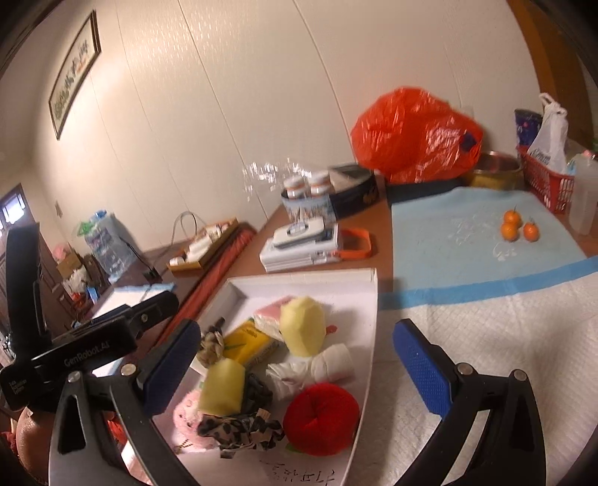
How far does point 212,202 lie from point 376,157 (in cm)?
72.9

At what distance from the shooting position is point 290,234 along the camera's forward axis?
0.41 metres

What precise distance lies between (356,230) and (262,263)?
0.614 feet

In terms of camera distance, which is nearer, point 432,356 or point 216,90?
point 432,356

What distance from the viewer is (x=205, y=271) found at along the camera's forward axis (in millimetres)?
708

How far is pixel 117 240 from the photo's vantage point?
47.44 inches

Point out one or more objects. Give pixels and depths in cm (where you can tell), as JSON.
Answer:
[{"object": "white box", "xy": [370, 299]}, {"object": "leopard scrunchie", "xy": [239, 430], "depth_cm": 15.3}, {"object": "red ball", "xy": [321, 413], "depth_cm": 15.1}, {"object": "pale yellow sponge", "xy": [302, 329], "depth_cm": 22.9}, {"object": "brown braided knot", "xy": [210, 346], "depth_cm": 22.7}, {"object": "red basket", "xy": [546, 180]}]

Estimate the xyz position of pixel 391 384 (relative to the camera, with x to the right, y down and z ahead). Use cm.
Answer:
(9.6, 13.4, 19.3)

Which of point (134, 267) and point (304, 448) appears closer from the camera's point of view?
point (304, 448)

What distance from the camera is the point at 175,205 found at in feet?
3.29

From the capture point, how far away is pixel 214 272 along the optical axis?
71.8 centimetres

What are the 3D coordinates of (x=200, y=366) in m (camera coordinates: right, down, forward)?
(-0.124, 0.146, 0.250)

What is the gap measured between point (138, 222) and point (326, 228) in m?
1.29

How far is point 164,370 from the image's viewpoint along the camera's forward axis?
71mm

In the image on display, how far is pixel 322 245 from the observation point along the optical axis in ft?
1.26

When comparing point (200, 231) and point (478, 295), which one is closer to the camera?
point (478, 295)

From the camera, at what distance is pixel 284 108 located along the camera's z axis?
63.1cm

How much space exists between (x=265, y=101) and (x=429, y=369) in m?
0.79
